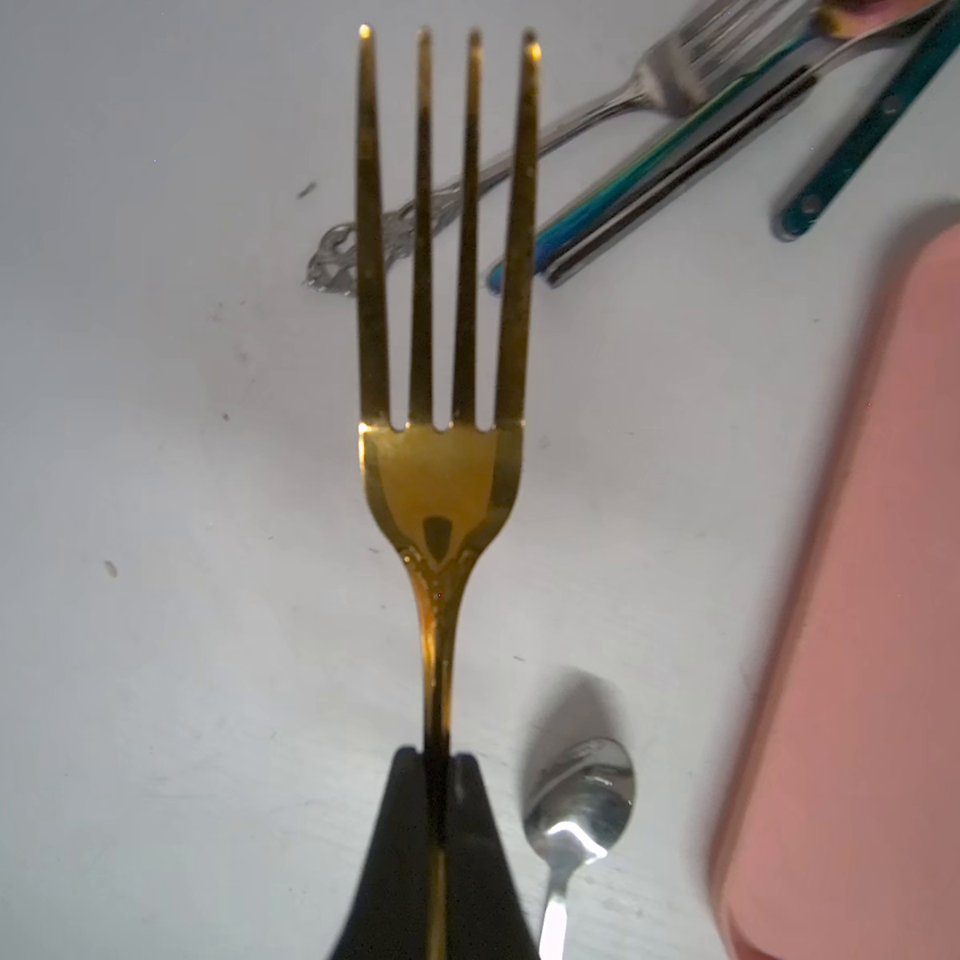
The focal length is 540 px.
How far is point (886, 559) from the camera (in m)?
0.195
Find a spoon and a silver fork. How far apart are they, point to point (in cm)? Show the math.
Spoon: at (585, 794), depth ≈ 18.0 cm
Silver fork: at (723, 38), depth ≈ 20.2 cm
Gap in the image plane ≈ 26.1 cm
Depth gap = 20.2 − 18.0 = 2.2 cm
Straight-line distance = √(gap in the image plane² + depth gap²) = √(26.1² + 2.2²) = 26.2 cm
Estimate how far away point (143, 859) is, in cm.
18.7
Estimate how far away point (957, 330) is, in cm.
19.8
